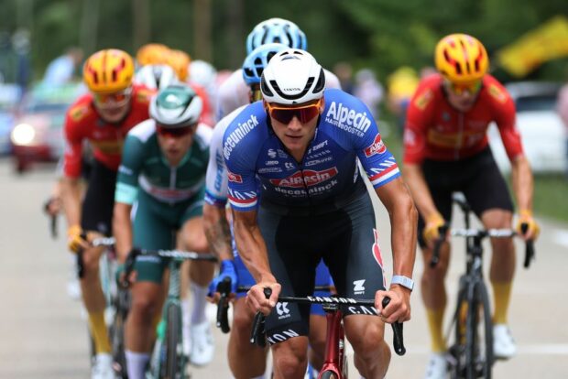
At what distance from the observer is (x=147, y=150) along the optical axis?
16.3 metres

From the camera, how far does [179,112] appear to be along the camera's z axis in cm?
1571

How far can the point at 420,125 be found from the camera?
17000 millimetres

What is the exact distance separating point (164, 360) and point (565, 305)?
9.60 metres

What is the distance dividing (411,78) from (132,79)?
178 feet

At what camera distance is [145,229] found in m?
17.1

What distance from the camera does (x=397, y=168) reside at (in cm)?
1194

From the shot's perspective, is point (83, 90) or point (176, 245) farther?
point (83, 90)

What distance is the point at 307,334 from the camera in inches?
494

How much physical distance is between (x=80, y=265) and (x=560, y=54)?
148 feet

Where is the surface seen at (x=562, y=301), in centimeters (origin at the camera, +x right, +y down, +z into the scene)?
(237, 96, 2503)

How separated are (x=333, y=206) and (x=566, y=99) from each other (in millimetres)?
29587

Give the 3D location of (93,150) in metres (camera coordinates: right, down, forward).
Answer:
(-1.26, -0.26, 19.47)

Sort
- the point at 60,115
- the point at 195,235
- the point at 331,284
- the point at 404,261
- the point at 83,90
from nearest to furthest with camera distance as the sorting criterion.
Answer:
the point at 404,261 → the point at 331,284 → the point at 195,235 → the point at 83,90 → the point at 60,115

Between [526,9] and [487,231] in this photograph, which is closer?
[487,231]

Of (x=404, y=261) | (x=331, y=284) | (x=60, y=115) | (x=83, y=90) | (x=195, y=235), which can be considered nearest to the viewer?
(x=404, y=261)

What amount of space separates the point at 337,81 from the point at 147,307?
6.26ft

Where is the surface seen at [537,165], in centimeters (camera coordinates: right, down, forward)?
(406, -39, 4697)

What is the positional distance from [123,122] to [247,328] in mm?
4599

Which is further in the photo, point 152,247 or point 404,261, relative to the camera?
point 152,247

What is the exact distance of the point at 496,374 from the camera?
18.7 m

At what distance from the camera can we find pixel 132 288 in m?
16.5

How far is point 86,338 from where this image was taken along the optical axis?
2239cm
